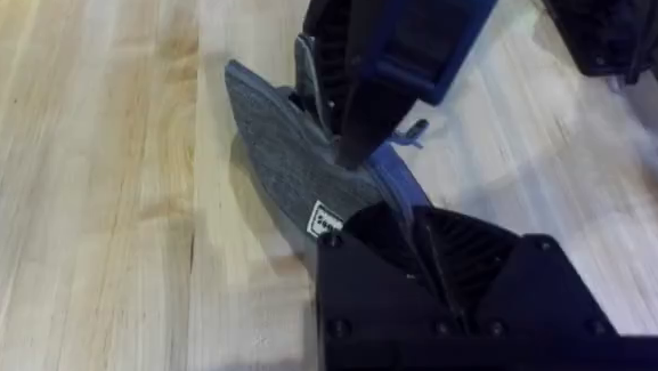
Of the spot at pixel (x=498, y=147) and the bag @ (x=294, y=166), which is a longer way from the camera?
It's the spot at pixel (x=498, y=147).
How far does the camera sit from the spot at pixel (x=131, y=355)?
The camera is 28.9 cm from the spot at pixel (x=131, y=355).
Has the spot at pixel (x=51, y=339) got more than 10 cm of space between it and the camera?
Yes.
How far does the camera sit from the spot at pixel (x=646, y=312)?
It's 31.6 cm away.
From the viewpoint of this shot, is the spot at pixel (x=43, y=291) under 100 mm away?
No.
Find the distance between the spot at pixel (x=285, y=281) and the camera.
31.8 cm, roughly.
